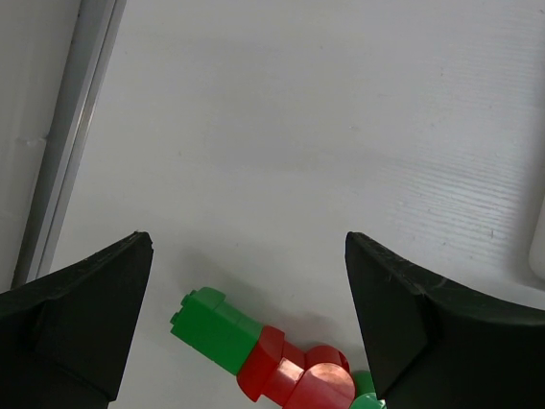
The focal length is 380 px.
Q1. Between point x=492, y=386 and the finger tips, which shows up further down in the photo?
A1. point x=492, y=386

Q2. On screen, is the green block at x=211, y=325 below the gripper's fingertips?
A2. yes

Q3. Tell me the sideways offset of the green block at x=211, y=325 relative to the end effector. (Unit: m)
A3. left 0.029

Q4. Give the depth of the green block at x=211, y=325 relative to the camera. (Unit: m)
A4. 0.272

